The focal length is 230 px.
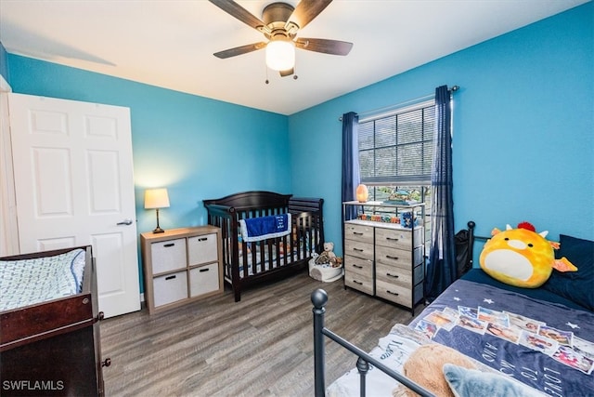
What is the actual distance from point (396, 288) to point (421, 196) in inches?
41.5

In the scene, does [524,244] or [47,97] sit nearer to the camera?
[524,244]

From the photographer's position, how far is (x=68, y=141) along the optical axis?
218 cm

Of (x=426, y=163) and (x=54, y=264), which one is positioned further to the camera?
(x=426, y=163)

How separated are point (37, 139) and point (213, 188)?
1747 mm

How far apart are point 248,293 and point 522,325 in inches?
97.6

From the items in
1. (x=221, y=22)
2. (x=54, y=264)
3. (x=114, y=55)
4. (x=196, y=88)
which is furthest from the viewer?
(x=196, y=88)

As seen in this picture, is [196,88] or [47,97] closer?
[47,97]

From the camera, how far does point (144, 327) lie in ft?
7.32

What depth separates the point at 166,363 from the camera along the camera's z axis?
1757mm

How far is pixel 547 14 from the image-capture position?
70.2 inches

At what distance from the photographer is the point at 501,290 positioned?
66.4 inches

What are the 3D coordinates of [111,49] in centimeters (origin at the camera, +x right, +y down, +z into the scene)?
(-167, -134, 211)

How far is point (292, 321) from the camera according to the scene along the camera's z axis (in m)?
2.27

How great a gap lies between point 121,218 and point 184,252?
2.36ft

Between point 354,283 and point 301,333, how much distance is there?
100 cm

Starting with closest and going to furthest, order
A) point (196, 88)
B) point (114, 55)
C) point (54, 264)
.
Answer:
point (54, 264) → point (114, 55) → point (196, 88)

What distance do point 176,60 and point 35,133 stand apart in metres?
1.38

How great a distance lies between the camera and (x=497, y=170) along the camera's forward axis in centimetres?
210

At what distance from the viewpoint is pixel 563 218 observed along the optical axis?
1.79 metres

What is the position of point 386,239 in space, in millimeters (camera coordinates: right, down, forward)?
(962, 438, 2516)

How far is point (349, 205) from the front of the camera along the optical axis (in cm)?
318

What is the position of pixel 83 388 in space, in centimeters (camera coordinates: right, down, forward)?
(-90, 80, 99)
